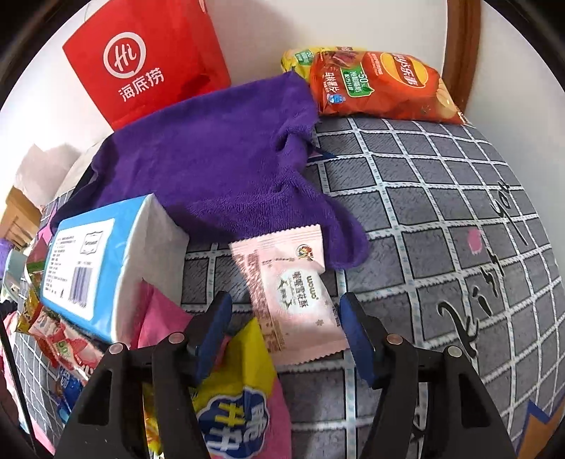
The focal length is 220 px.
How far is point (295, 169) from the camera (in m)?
0.127
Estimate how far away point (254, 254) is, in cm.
11.9
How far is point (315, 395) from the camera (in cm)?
9.7
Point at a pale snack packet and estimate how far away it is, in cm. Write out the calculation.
Pixel: (281, 265)
Opposite edges: (252, 306), (325, 288)
Span in pixels = sqrt((325 - 252)**2 + (306 - 288)**2) = 75 px
Real span ~ 4.0 cm
Distance from the camera = focal length * real span / span in pixels = 220 * 4.0 / 75 = 11.7 cm
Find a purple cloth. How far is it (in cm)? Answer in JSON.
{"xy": [220, 158], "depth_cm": 19.8}
